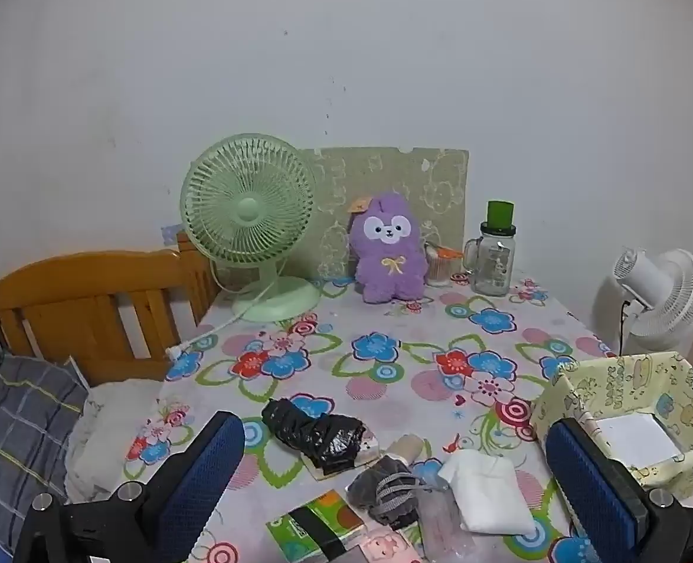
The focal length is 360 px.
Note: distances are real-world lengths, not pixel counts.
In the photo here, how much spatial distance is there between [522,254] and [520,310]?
24.3 centimetres

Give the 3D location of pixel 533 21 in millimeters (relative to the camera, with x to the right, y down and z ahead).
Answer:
(397, -614, 593)

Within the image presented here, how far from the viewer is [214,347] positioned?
56.4cm

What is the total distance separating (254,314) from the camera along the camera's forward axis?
64.9cm

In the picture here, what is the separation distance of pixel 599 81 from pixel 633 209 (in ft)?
1.225

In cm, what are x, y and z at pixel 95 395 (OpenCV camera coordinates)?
(-54.7, 22.3, 61.3)

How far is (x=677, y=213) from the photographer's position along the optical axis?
2.500 feet

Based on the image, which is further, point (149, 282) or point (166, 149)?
point (149, 282)

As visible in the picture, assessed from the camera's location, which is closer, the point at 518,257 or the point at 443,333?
the point at 443,333

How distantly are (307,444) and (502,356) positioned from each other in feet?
1.081

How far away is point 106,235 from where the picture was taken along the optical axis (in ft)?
2.428

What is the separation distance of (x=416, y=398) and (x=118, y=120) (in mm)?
829

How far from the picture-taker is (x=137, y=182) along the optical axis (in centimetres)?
70.4

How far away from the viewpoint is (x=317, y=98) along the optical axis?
2.208 feet

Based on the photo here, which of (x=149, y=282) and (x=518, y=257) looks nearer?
(x=149, y=282)

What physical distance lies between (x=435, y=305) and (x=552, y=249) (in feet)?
1.315

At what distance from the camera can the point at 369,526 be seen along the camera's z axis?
269mm

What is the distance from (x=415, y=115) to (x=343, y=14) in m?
0.274

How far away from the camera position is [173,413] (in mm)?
416

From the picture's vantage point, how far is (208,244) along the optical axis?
0.553m

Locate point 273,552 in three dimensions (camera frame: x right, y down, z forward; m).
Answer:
(-0.073, 0.231, 0.248)
